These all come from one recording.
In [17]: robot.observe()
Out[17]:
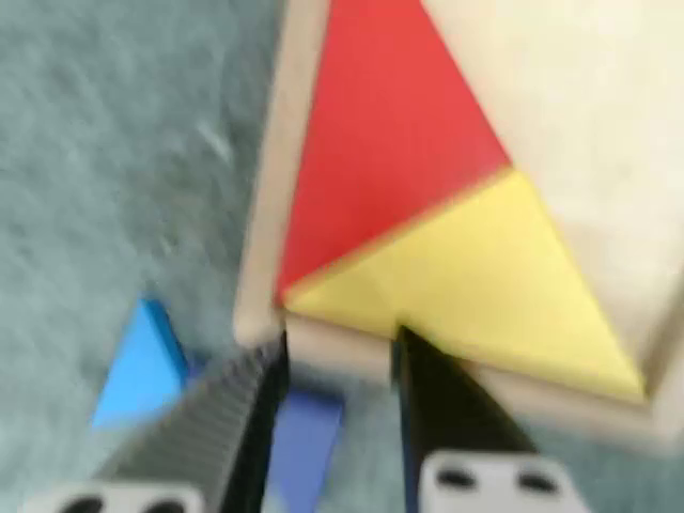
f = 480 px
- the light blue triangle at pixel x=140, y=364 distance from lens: 13.6 cm
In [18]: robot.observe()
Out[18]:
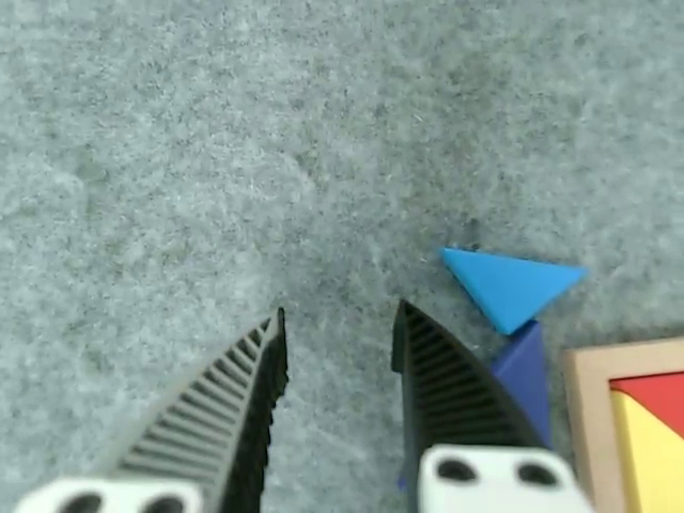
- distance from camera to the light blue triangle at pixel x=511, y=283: 15.3 cm
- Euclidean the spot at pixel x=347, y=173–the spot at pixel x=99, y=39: 9.8 cm
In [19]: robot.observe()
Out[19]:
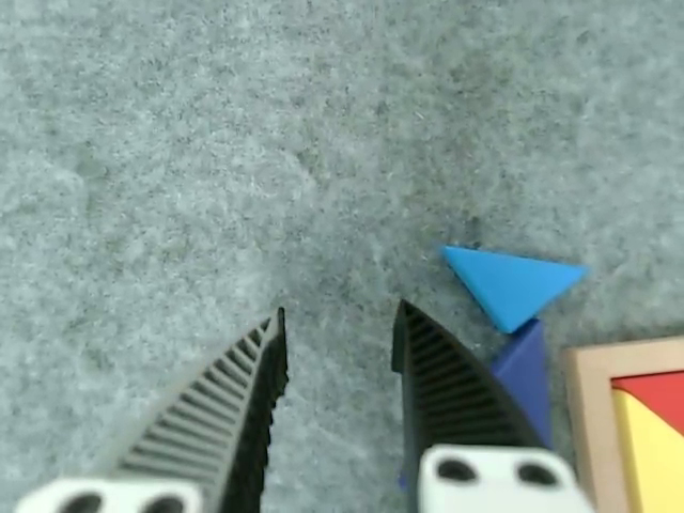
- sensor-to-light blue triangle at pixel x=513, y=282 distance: 15.3 cm
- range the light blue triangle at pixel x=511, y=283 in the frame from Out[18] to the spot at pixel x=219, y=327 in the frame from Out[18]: 9.4 cm
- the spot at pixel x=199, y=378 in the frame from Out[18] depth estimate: 9.9 cm
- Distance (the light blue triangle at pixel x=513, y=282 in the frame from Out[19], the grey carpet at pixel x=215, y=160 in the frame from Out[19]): 10.5 cm
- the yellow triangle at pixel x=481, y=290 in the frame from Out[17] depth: 12.5 cm
